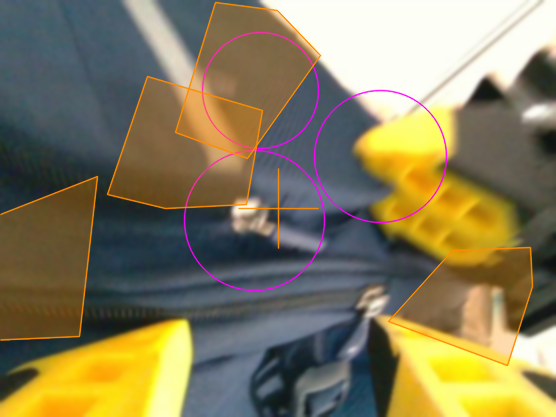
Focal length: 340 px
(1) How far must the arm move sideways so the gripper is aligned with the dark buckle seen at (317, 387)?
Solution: 1.6 centimetres to the right
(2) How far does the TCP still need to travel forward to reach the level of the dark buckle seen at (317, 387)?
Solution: ~2.2 centimetres
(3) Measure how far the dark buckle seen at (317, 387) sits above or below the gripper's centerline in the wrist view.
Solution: 5.1 centimetres down
